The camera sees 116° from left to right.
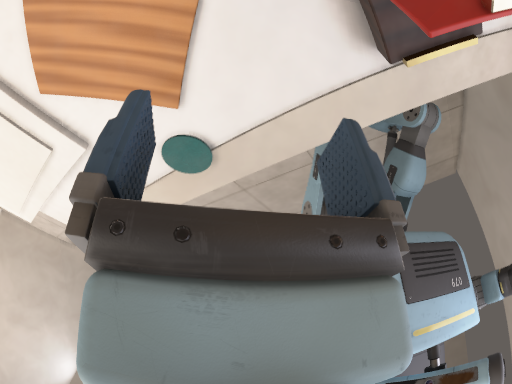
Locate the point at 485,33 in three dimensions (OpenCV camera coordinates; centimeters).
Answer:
(36.5, -25.2, 22.4)

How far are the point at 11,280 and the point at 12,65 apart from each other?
353.3 centimetres

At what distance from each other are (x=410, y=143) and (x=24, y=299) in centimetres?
411.8

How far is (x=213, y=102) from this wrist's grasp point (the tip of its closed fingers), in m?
0.273

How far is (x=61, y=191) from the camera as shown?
0.552m

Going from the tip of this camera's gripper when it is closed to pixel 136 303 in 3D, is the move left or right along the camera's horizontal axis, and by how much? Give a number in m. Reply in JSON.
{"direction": "left", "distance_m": 0.021}

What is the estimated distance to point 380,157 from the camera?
167.8cm

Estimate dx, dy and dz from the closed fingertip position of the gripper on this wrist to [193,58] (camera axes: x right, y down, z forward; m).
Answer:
(-0.079, -0.149, 0.177)

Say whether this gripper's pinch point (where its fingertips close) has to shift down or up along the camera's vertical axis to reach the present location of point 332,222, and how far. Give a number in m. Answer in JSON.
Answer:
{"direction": "down", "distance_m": 0.042}

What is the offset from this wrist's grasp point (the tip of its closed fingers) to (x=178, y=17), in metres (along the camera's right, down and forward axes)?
(-0.088, -0.178, 0.118)

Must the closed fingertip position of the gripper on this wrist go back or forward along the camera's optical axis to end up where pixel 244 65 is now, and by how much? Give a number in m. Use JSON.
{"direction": "forward", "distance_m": 0.192}

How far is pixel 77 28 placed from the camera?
22.6cm

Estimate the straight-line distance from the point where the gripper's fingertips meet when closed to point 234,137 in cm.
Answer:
31.7

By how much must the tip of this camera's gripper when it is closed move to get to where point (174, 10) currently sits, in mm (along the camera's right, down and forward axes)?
(-91, -184, 109)

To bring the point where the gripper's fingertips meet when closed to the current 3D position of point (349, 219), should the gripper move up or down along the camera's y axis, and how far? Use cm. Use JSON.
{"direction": "down", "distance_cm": 4.1}

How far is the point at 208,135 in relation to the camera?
430mm

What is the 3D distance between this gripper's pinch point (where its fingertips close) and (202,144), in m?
0.327

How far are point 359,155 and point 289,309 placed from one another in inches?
3.04

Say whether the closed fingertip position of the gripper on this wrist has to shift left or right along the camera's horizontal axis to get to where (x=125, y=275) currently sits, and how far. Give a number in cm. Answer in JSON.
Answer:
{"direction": "left", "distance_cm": 2.6}

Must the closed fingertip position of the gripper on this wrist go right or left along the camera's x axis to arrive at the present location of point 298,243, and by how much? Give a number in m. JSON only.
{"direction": "right", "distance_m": 0.017}
